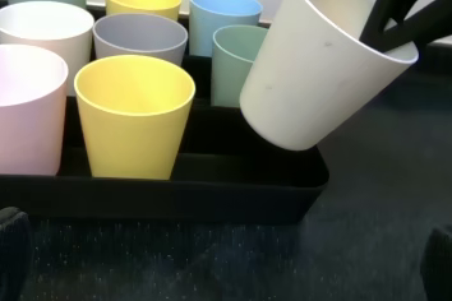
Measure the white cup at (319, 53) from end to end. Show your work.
Real size: about 9.9 cm
Endpoints: (251, 124), (369, 3)
Size in pixels = sqrt((369 - 251)^2 + (124 - 3)^2) = 169 px
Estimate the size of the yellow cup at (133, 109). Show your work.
Real size: about 8.7 cm
Endpoints: (131, 178), (135, 55)
Size in pixels = sqrt((135 - 131)^2 + (178 - 55)^2) = 123 px
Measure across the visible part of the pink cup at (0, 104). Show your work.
Real size: about 8.5 cm
Endpoints: (0, 45), (0, 172)
Size in pixels = 172 - 45 = 127 px
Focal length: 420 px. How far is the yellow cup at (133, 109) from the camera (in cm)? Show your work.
Depth = focal length * real size / size in pixels = 420 * 8.7 / 123 = 29.7 cm
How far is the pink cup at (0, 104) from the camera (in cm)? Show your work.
Depth = focal length * real size / size in pixels = 420 * 8.5 / 127 = 28.1 cm
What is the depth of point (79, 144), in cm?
34.6
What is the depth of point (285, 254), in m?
0.287
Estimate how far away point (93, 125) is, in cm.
25.4
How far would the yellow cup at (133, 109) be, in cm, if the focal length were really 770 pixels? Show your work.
Depth = focal length * real size / size in pixels = 770 * 8.7 / 123 = 54.5 cm
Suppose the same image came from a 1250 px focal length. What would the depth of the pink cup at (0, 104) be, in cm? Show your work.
Depth = focal length * real size / size in pixels = 1250 * 8.5 / 127 = 83.7 cm
